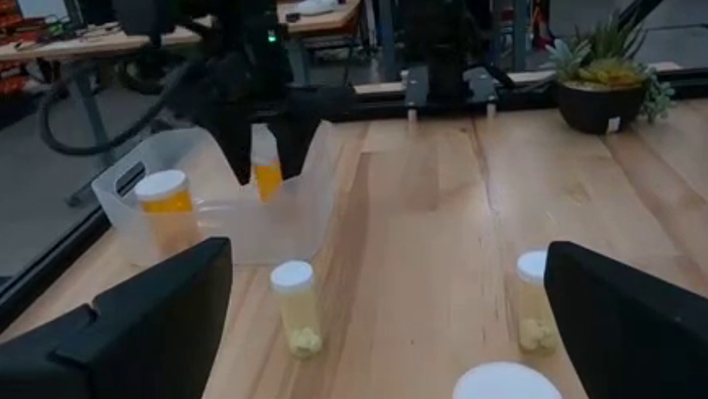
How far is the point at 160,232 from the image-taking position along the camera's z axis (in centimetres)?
45.7

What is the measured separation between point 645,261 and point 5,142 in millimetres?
4605

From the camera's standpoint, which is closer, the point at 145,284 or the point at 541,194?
the point at 145,284

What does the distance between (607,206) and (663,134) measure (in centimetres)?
18.8

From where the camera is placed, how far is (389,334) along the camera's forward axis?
362mm

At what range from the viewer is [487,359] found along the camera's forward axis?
33.2 cm

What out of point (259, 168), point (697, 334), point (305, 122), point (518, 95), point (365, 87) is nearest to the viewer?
point (697, 334)

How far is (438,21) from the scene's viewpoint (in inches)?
25.87

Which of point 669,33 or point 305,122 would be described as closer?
point 305,122

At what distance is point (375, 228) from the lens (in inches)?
19.09

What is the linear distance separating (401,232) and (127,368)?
1.358ft

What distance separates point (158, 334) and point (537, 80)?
29.53 inches

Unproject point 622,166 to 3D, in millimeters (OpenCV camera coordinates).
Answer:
(273, -33, 533)

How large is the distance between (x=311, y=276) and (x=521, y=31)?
7.621 feet

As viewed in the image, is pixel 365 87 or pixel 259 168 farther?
pixel 365 87

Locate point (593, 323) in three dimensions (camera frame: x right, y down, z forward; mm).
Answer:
(41, 21, 92)

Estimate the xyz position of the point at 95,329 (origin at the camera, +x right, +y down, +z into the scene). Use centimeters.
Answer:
(-3.3, 1.7, 6.8)

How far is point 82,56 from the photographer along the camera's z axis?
239.1 centimetres

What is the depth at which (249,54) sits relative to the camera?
405 mm

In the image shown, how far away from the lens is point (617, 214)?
1.504 feet

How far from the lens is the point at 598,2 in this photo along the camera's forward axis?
13.205 ft

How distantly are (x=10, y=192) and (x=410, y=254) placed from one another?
3.374 metres

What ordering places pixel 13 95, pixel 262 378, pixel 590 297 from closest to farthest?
pixel 590 297 < pixel 262 378 < pixel 13 95
